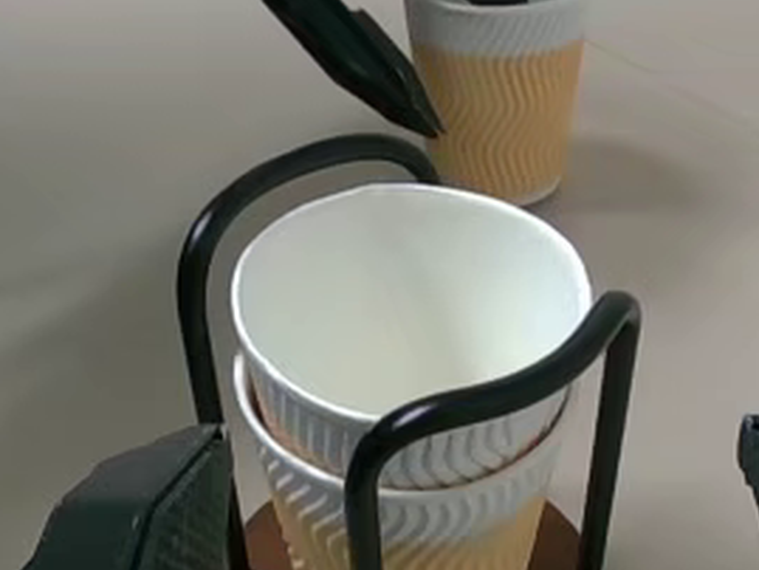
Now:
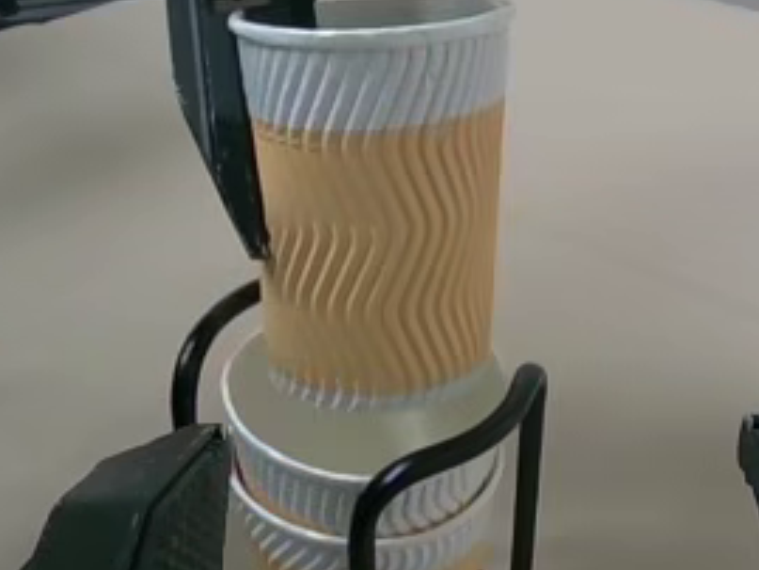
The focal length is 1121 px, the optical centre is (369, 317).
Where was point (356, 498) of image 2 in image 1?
[356, 448]
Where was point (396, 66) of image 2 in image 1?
moved
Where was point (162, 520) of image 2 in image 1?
on the gripper
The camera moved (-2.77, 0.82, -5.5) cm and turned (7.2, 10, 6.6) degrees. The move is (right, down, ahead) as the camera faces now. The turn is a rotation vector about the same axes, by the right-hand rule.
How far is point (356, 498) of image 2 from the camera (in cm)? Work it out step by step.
Match in image 1: (356, 448)
Lens distortion: small
Without the rotation = (356, 448) rotated by (-7.2, -10, -6.6) degrees = (180, 609)
Disparity in x = 180 - 356 = -176 px
Pixels from centre = 180 - 369 = -189 px
Depth = (focal length * move right - pixels from centre * move ahead) / disparity = (1121 * (-2.77) - (-189) * (-5.5)) / (-176) = (-3105.17 - 1039.5) / (-176) = -4144.67 / (-176) = 23.5 cm
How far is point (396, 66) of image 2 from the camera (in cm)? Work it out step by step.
Match in image 1: it moved, so can't triangulate
Depth by eye ≈ 21.3 cm
